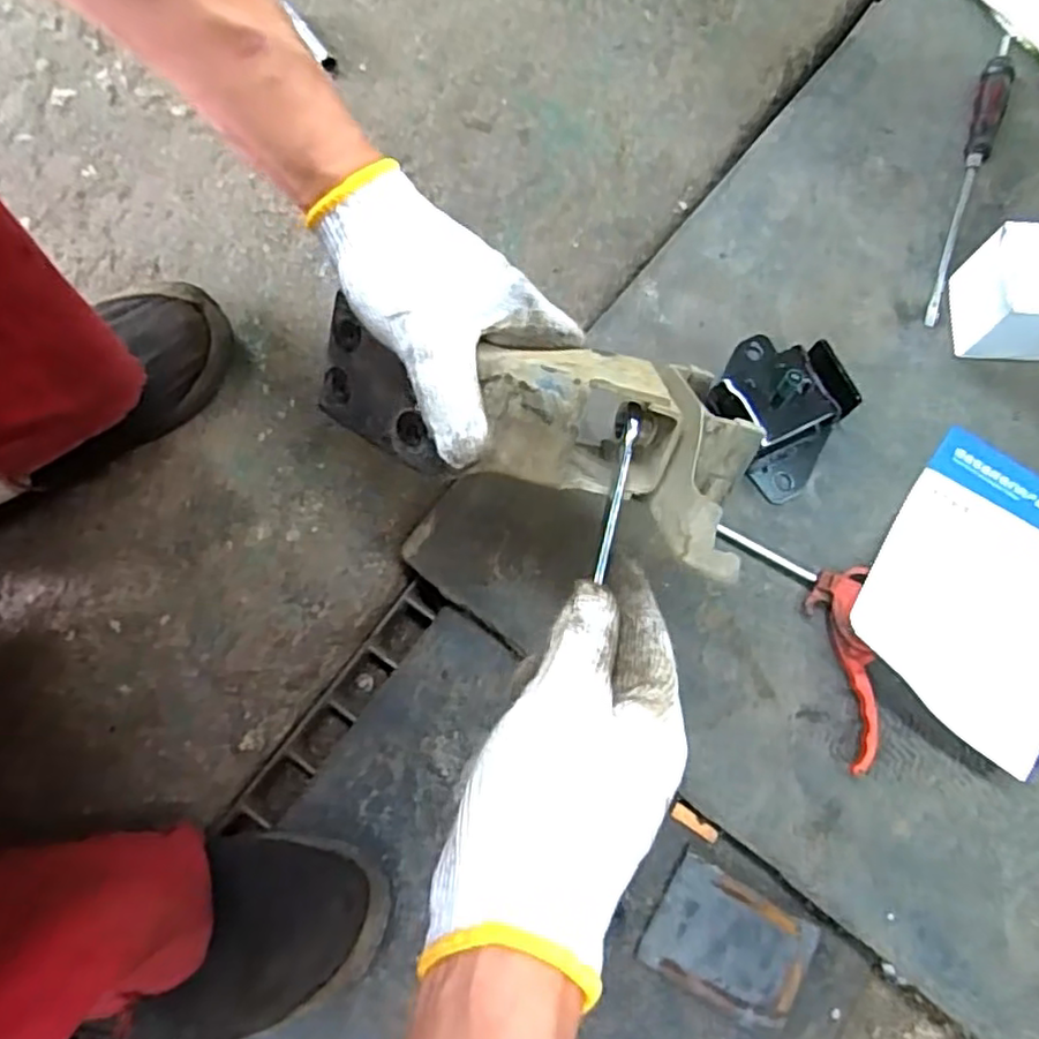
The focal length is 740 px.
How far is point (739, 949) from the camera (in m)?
0.467
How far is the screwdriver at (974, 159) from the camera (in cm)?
61.0
